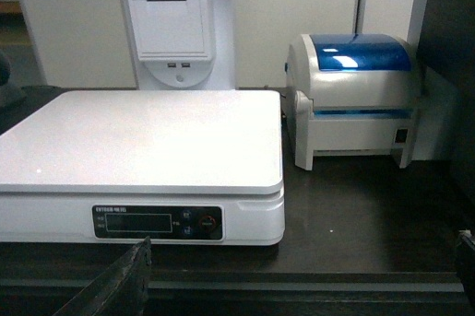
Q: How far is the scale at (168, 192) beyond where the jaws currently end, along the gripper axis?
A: 22.6 centimeters
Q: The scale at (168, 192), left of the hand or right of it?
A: left
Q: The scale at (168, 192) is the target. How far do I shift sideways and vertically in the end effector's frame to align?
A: left: 10.6 centimeters / down: 13.4 centimeters
